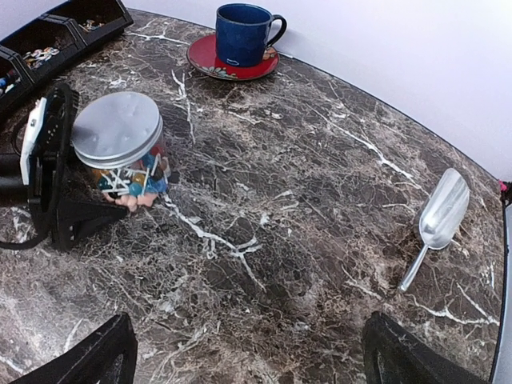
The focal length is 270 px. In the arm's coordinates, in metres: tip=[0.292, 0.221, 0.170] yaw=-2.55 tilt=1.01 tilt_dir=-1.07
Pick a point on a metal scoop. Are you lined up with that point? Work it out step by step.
Metal scoop: at (443, 214)
Going straight down, the gripper lands at: (226, 339)
Gap right in the picture ≈ 0.256 m
Gap up in the picture ≈ 0.119 m
Picture right, in the arm's axes = (cos(yaw), sin(yaw)) = (cos(-2.55), sin(-2.55)) = (-0.830, -0.558)
Picture up, in the arm's axes = (-sin(yaw), cos(yaw)) = (0.558, -0.830)
Move = gap right * picture right + gap up * picture up = 0.256 * (-0.830, -0.558) + 0.119 * (0.558, -0.830) = (-0.146, -0.242) m
New position = tip + move = (0.292, 0.221) + (-0.146, -0.242) = (0.146, -0.021) m
Length of the move = sqrt((-0.146)^2 + (-0.242)^2) = 0.283 m
Lined up (within 0.02 m)? 0.283 >= 0.02, so no
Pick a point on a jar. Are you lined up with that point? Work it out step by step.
Jar: at (118, 138)
Going straight down, the gripper lands at: (226, 339)
Gap right in the picture ≈ -0.110 m
Gap up in the picture ≈ 0.154 m
Picture right, in the arm's axes = (cos(yaw), sin(yaw)) = (cos(-2.55), sin(-2.55)) = (-0.830, -0.558)
Picture up, in the arm's axes = (-sin(yaw), cos(yaw)) = (0.558, -0.830)
Move = gap right * picture right + gap up * picture up = -0.110 * (-0.830, -0.558) + 0.154 * (0.558, -0.830) = (0.177, -0.066) m
New position = tip + move = (0.292, 0.221) + (0.177, -0.066) = (0.469, 0.155) m
Length of the move = sqrt(0.177^2 + (-0.066)^2) = 0.189 m
Lined up (within 0.02 m)? 0.189 >= 0.02, so no
